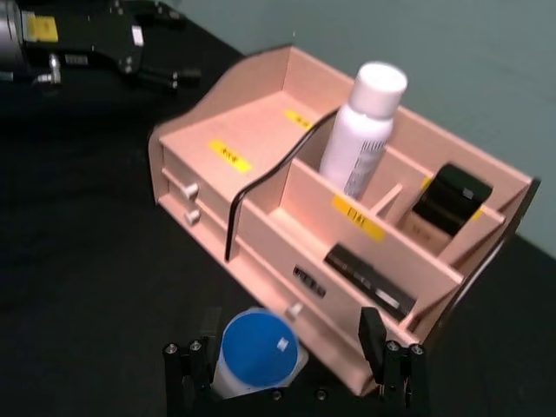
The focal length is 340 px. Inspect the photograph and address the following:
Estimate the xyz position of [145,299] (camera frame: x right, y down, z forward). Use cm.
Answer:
(-11.3, 7.8, 29.5)

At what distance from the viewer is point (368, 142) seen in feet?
0.823

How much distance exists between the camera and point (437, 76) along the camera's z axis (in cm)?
43.9

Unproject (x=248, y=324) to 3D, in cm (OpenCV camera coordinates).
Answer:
(-1.9, 8.1, 23.8)

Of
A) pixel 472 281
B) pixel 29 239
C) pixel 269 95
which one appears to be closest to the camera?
pixel 472 281

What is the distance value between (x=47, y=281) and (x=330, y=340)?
0.246 m

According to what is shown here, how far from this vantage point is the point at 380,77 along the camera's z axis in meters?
0.232

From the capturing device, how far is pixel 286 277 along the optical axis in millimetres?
277

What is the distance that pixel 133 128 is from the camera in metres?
0.448

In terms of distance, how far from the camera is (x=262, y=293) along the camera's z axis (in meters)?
0.313

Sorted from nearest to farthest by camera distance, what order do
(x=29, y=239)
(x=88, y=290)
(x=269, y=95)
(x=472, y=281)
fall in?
(x=472, y=281), (x=88, y=290), (x=29, y=239), (x=269, y=95)

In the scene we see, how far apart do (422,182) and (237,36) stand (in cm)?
53.1

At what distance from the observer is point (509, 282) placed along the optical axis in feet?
1.240

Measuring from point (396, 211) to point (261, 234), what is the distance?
0.130 m

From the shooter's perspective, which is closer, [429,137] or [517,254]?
[429,137]

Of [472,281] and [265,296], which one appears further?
[265,296]

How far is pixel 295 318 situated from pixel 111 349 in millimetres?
148

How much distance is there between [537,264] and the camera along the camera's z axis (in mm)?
404

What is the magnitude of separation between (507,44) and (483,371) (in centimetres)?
34.2

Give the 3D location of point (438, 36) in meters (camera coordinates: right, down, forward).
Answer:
(0.201, -0.212, 0.419)

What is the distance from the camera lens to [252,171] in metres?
0.305

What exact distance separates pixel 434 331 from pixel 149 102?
0.460 metres

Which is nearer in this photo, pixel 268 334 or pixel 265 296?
pixel 268 334
